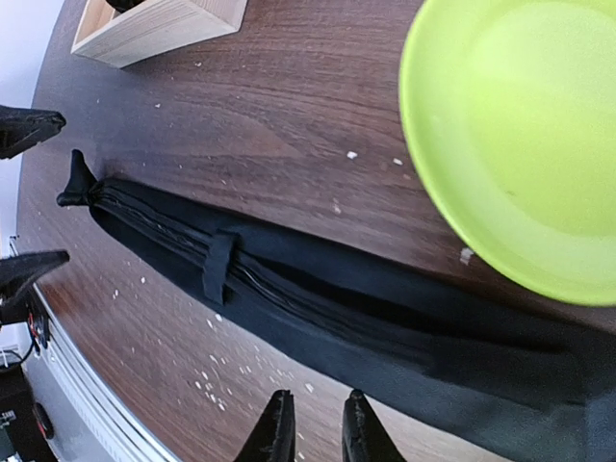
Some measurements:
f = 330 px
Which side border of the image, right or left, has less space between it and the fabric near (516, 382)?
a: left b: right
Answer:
b
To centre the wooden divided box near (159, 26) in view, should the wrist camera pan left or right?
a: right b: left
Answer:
b
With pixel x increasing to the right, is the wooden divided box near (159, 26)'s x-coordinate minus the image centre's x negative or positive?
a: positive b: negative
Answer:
b
